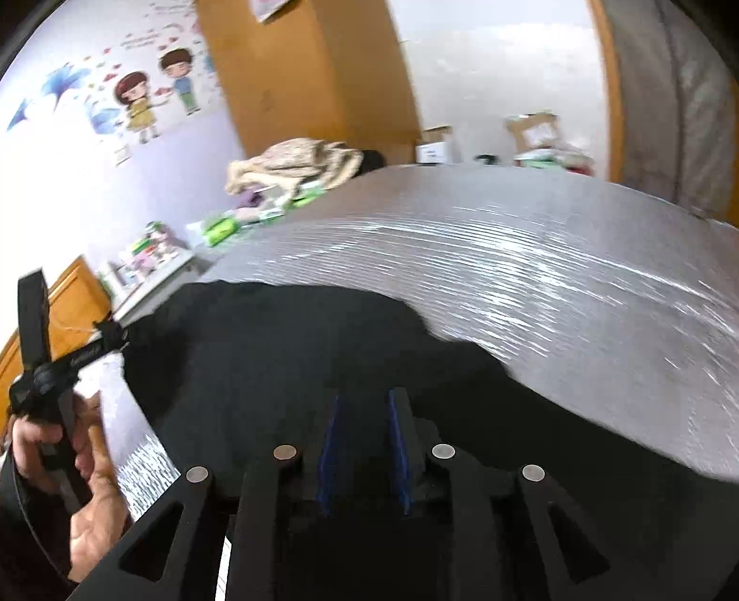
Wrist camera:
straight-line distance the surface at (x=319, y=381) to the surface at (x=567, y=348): 17 cm
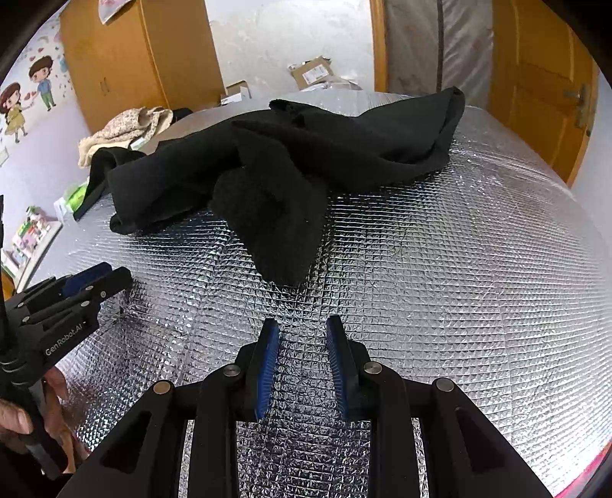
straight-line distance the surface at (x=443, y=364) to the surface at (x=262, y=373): 9 cm
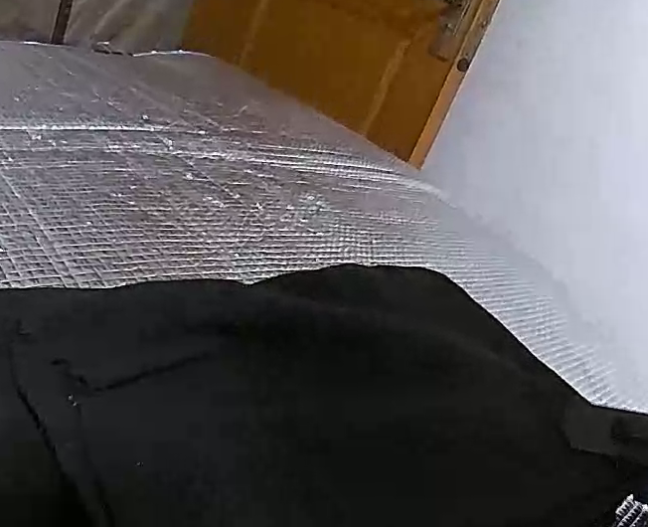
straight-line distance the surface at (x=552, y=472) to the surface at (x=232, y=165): 27 cm
